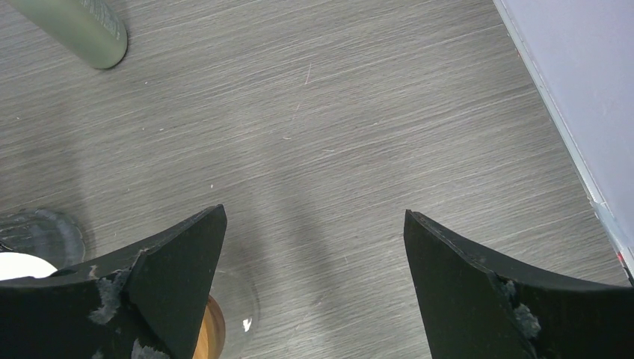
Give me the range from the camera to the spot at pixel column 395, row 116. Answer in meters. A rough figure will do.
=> Around 0.36 m.
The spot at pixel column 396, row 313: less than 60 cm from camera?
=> Yes.
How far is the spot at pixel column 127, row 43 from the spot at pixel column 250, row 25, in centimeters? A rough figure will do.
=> About 15 cm, straight-line.
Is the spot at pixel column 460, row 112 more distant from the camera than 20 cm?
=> Yes.
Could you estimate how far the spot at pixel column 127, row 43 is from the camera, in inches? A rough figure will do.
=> I'd say 15 in.
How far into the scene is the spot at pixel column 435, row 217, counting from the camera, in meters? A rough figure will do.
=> The spot at pixel column 435, row 217 sits about 0.33 m away.
